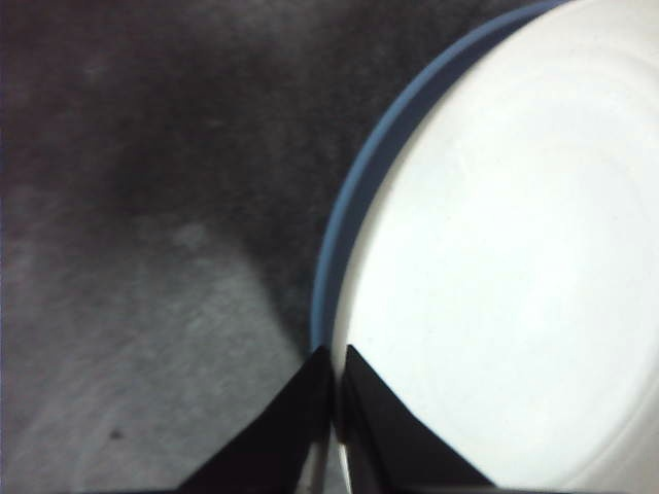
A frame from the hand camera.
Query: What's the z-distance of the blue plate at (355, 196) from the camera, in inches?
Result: 6.6 in
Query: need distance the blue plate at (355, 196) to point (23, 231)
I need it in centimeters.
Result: 10.1 cm
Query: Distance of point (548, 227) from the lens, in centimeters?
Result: 17.1 cm
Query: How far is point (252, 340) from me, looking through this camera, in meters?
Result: 0.164 m
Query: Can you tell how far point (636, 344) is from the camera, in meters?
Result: 0.207 m
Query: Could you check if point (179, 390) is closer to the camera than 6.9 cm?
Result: no
